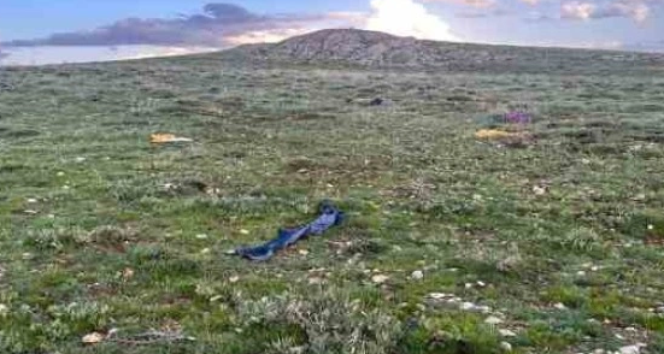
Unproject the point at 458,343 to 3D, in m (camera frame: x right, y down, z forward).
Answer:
(1.42, 1.87, 8.39)

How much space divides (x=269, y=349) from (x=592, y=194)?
37.0ft

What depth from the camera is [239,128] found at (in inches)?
1206

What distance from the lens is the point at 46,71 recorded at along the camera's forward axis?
7877 centimetres

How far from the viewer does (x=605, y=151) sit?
2446 cm

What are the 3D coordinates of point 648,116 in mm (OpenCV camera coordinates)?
(14748, -2836, 34795)

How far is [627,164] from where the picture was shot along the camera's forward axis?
21712mm

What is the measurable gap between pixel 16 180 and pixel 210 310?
37.0 feet

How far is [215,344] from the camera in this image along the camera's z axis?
846 centimetres

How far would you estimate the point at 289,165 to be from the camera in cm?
2113

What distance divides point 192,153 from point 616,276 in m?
14.7

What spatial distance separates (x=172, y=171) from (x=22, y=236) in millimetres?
7141

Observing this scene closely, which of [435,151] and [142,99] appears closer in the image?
[435,151]

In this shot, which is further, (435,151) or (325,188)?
(435,151)

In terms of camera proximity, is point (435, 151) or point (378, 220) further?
point (435, 151)

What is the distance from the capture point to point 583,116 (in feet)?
117

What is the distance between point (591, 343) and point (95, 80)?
59.8 metres

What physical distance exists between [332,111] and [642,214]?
24833 mm

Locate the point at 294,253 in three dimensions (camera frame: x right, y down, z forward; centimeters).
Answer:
(-62, 127, 1240)

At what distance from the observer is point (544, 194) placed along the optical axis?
17305mm

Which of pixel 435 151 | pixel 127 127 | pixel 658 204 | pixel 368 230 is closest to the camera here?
pixel 368 230

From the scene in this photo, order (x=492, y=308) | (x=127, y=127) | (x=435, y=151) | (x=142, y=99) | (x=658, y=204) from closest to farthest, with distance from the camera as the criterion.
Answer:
(x=492, y=308) < (x=658, y=204) < (x=435, y=151) < (x=127, y=127) < (x=142, y=99)

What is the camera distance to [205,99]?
44.1 metres
